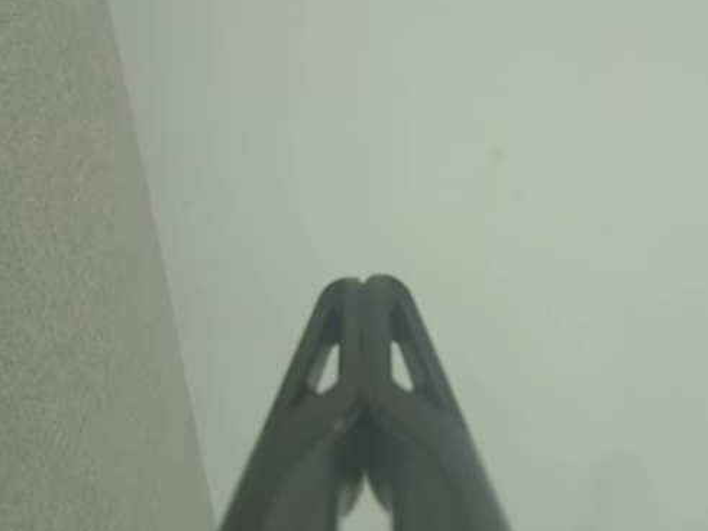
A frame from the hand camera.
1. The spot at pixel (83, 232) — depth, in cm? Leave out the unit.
30.3
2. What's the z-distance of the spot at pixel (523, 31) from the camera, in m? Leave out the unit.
0.548
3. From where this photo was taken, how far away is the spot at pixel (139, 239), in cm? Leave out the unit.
37.0
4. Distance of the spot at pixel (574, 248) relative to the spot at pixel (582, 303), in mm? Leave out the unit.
55
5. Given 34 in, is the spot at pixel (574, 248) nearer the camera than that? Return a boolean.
True
